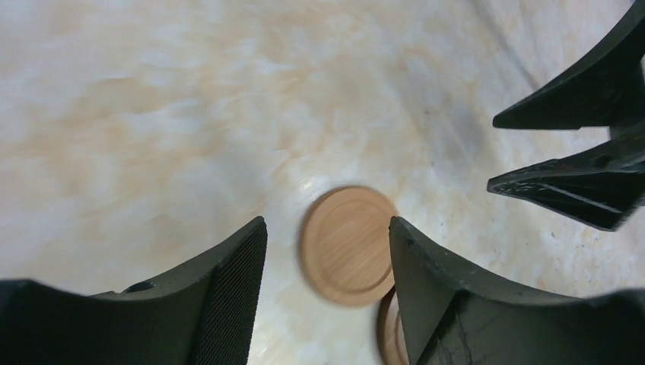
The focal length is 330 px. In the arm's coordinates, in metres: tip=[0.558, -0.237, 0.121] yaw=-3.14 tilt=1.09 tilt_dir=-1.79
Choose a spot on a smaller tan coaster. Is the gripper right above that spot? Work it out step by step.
Smaller tan coaster: pixel (345, 228)
Spot straight below the gripper: (278, 230)
Error right in the image ~ 0.051 m
Error up in the image ~ 0.003 m
Image right, in the arm's axes = (cos(yaw), sin(yaw)) = (cos(-3.14), sin(-3.14)) = (-1.000, -0.002)
Image up, in the arm's axes = (-sin(yaw), cos(yaw)) = (0.002, -1.000)
Move = error right * image right + error up * image up = 0.051 * (-1.000, -0.002) + 0.003 * (0.002, -1.000) = (-0.051, -0.003) m
New position = tip + move = (0.558, -0.237) + (-0.051, -0.003) = (0.507, -0.240) m
Distance to move = sqrt((-0.051)**2 + (-0.003)**2) = 0.051 m
Lined up (within 0.02 m)? 0.051 >= 0.02, so no
